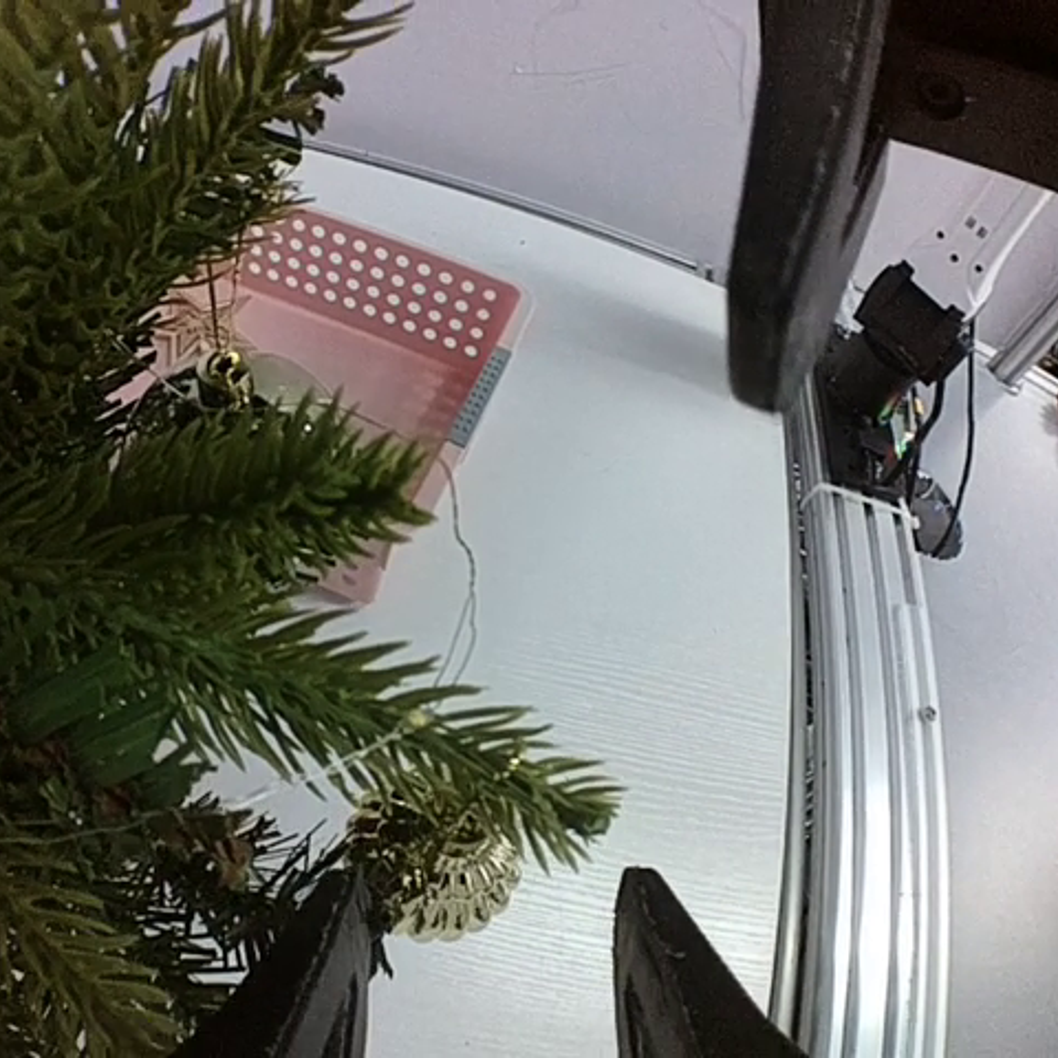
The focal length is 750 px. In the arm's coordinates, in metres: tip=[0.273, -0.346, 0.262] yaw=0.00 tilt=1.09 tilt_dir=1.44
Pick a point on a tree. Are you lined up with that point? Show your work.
Tree: at (65, 618)
Spot straight below the gripper: (358, 963)
Gap right in the image: about -0.054 m
Gap up in the image: about 0.020 m
Image right, in the arm's axes = (cos(yaw), sin(yaw)) = (cos(0.00), sin(0.00)) = (1.000, 0.000)
Image up, in the arm's axes = (-sin(yaw), cos(yaw)) = (0.000, 1.000)
Move = gap right * image right + gap up * image up = -0.054 * (1.000, 0.000) + 0.020 * (0.000, 1.000) = (-0.054, 0.020) m
New position = tip + move = (0.273, -0.346) + (-0.054, 0.020) = (0.219, -0.326) m
Length of the move = sqrt((-0.054)^2 + 0.020^2) = 0.058 m
Lined up (within 0.02 m)? 0.058 >= 0.02, so no
